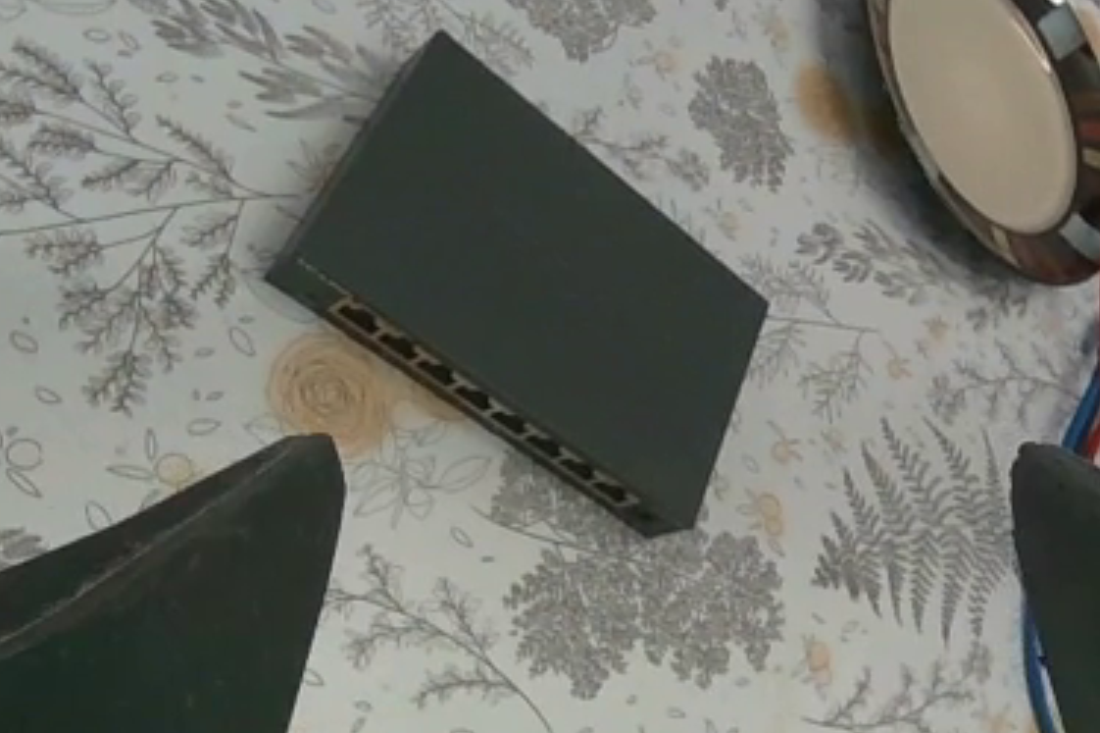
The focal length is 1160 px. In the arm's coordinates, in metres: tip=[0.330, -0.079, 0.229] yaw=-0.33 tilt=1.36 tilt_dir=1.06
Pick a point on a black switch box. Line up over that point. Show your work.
Black switch box: at (475, 245)
Going straight down, the gripper lands at: (153, 649)
Error right in the image ~ 0.066 m
Error up in the image ~ 0.127 m
Image right, in the arm's axes = (cos(yaw), sin(yaw)) = (cos(-0.33), sin(-0.33)) = (0.946, -0.324)
Image up, in the arm's axes = (-sin(yaw), cos(yaw)) = (0.324, 0.946)
Move = error right * image right + error up * image up = 0.066 * (0.946, -0.324) + 0.127 * (0.324, 0.946) = (0.104, 0.099) m
New position = tip + move = (0.330, -0.079) + (0.104, 0.099) = (0.434, 0.020) m
Length of the move = sqrt(0.104**2 + 0.099**2) = 0.144 m
Lined up before moving (within 0.02 m)? 0.144 >= 0.02, so no
